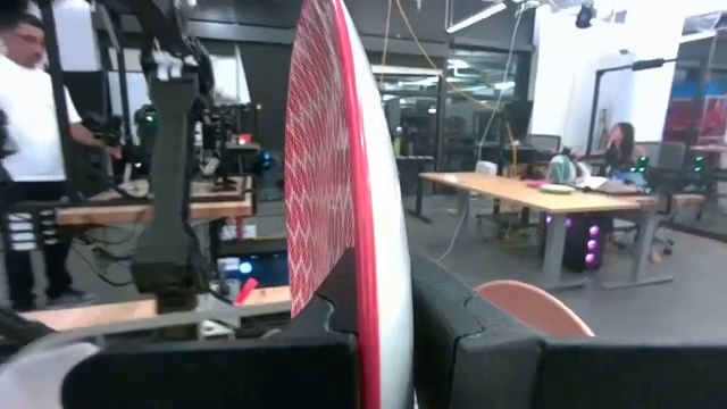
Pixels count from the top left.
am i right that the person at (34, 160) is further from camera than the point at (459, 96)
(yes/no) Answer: no
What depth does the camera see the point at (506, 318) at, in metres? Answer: ~0.07m
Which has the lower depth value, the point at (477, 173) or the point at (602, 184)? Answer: the point at (602, 184)
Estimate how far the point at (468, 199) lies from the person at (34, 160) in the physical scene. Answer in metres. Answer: ~3.31m
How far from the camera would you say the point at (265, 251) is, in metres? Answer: ~1.94m
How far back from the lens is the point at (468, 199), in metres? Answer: ~3.74m
